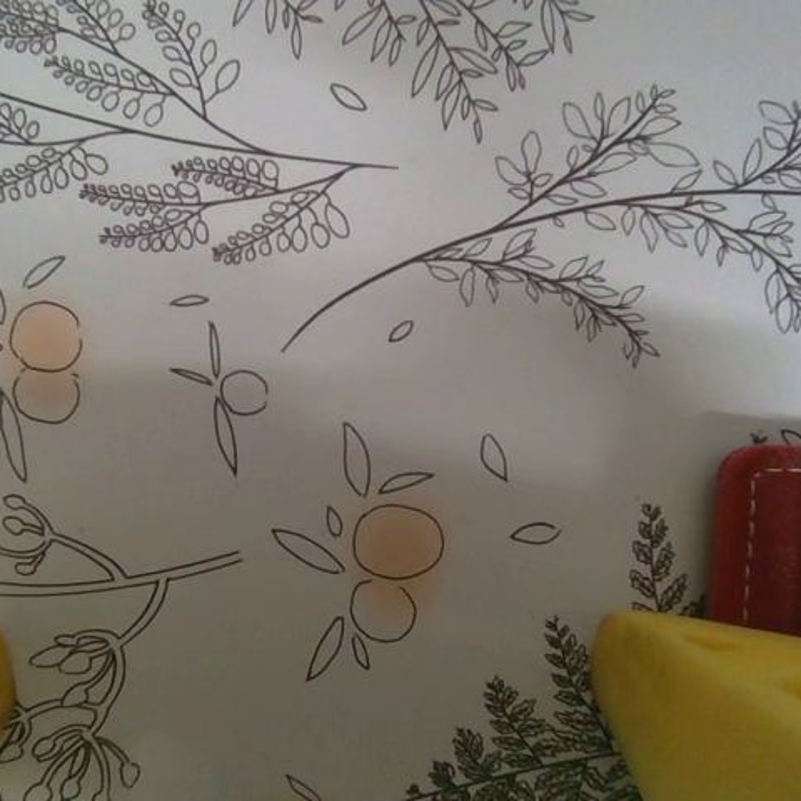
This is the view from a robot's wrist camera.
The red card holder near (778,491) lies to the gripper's right.
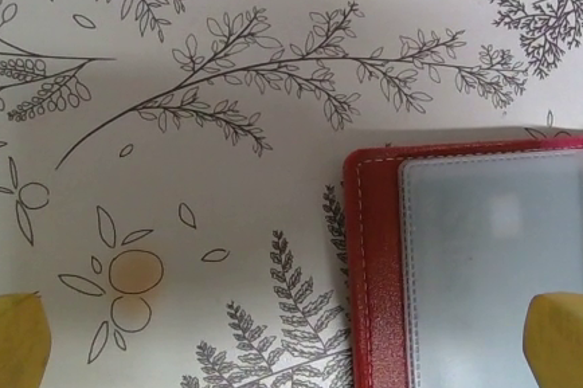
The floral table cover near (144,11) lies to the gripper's left.
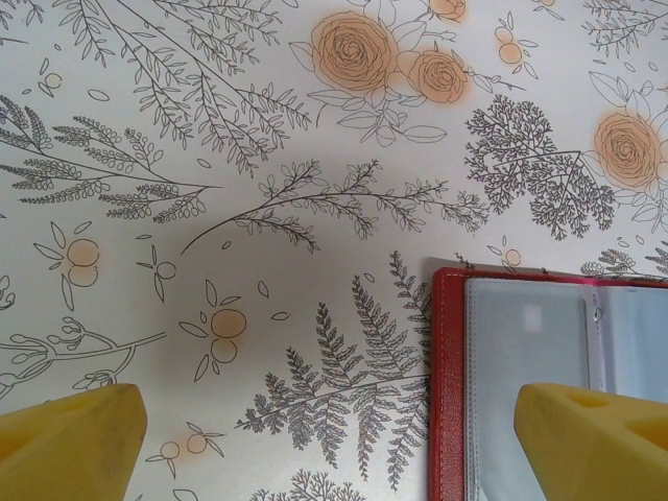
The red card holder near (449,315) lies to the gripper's right.
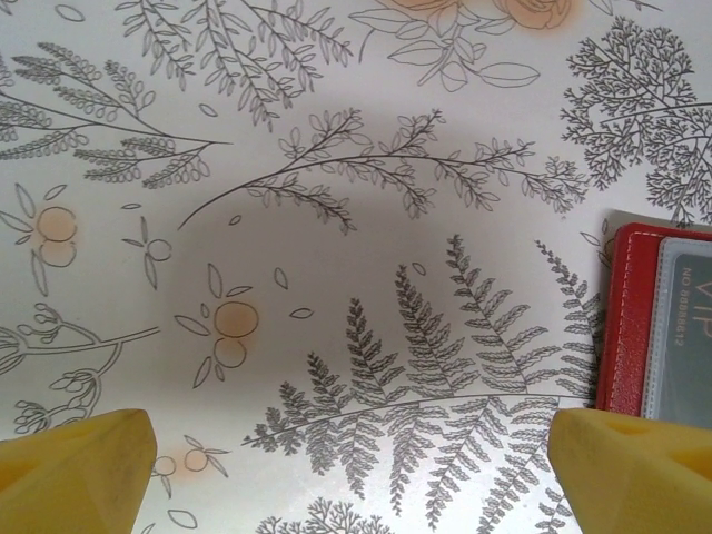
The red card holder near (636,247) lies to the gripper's right.
